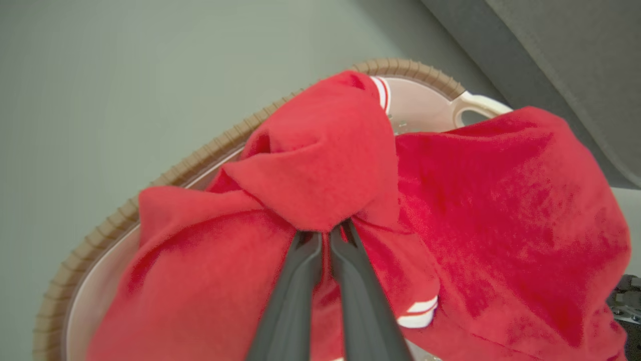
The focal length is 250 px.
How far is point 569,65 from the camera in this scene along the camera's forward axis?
0.223 metres

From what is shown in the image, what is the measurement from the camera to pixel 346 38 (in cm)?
35.1

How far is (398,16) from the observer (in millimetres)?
374

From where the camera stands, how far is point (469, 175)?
0.170m

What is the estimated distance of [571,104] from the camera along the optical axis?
24.3 cm

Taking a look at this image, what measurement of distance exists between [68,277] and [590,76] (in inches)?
16.75

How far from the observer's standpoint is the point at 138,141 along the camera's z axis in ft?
0.907

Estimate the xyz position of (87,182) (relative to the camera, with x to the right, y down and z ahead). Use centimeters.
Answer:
(-25.7, -0.9, 25.9)

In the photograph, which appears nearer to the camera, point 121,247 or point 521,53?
point 121,247

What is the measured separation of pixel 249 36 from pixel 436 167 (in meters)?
0.300

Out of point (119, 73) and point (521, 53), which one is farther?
point (119, 73)

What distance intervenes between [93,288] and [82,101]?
265mm

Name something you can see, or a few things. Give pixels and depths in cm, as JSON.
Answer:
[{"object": "basket", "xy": [400, 66], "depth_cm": 15.9}]

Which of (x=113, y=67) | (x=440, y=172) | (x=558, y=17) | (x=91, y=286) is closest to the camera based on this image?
(x=91, y=286)

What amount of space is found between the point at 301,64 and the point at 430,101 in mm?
215

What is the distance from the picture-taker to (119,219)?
5.03 inches

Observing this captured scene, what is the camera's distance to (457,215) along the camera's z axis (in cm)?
17.6

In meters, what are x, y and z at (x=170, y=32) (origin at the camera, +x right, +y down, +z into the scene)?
(-0.195, -0.204, 0.307)
